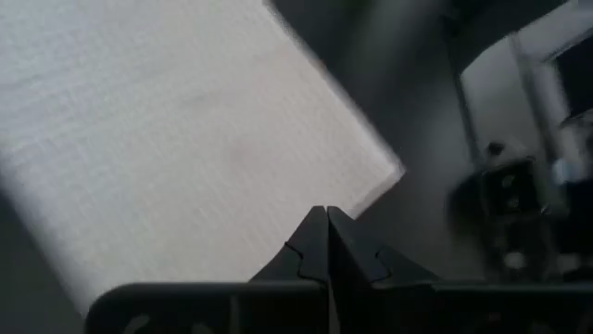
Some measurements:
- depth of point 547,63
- 200.4 cm
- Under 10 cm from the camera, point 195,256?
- No
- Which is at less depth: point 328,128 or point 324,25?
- Point 328,128
